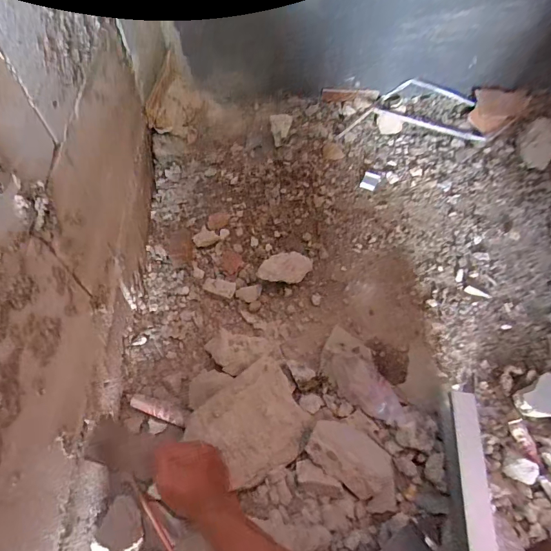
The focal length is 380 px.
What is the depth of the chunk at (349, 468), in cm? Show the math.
Endpoints: (311, 431), (396, 507)
True span: about 16.9 cm
Span in pixels = sqrt((396 - 311)^2 + (507 - 431)^2) = 114 px
Distance from the camera = focal length * true span / span in pixels = 380 * 16.9 / 114 = 56.3 cm
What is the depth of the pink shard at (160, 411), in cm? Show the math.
Endpoints: (129, 400), (185, 419)
True span: about 9.9 cm
Span in pixels = sqrt((185 - 129)^2 + (419 - 400)^2) = 59 px
Distance from the camera = focal length * true span / span in pixels = 380 * 9.9 / 59 = 63.8 cm
